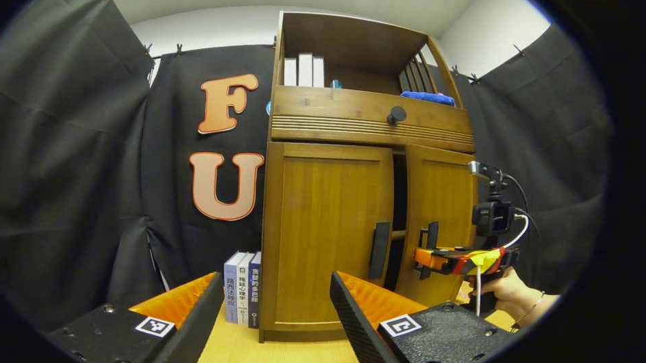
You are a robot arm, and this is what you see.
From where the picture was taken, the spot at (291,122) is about 45.2 cm away.
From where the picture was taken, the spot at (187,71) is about 83.3 cm away.
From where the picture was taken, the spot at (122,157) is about 59.8 cm away.
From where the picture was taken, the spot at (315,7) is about 154.4 cm away.
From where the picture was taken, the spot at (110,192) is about 52.3 cm away.
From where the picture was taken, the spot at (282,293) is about 41.7 cm away.
